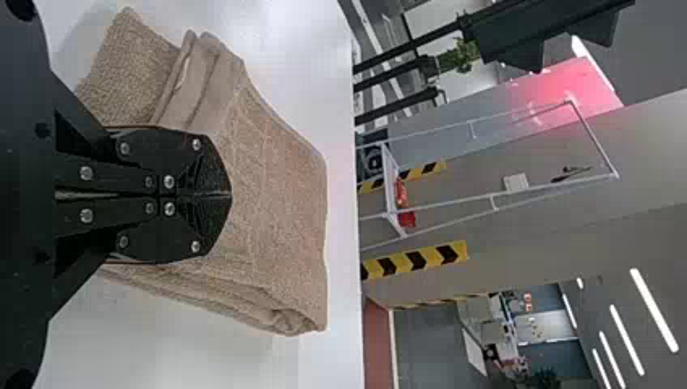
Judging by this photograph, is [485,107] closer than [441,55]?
Yes

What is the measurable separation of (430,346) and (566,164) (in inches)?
104.48

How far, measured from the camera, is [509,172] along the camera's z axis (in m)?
2.15

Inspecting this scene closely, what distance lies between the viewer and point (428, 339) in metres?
3.90

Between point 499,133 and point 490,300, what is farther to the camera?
point 490,300

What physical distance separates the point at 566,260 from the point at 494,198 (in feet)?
1.96

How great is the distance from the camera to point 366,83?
7.809ft

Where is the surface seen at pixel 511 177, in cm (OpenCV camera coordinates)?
(97.9, -9.3, 211.2)

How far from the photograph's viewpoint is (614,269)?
227.0 cm

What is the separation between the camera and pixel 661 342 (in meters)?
5.07

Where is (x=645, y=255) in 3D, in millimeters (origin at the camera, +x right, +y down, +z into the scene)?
(1789, 376, 2100)

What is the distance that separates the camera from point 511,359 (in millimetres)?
8021

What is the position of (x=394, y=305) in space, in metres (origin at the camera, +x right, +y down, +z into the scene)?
(0.360, 0.885, 2.764)

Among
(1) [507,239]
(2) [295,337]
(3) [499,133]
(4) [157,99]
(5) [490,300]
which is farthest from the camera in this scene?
(5) [490,300]

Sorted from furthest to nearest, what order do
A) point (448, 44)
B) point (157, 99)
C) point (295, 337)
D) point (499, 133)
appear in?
point (448, 44), point (499, 133), point (295, 337), point (157, 99)

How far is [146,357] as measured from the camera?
7.67 inches

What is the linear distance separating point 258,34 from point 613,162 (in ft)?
6.98

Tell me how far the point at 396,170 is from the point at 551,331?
11.56 metres

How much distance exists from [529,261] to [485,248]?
37.6 centimetres

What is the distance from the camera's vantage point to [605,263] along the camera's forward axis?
7.143 feet

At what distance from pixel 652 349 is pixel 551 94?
5.55m

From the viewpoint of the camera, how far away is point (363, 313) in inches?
99.25

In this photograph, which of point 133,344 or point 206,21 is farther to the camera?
point 206,21
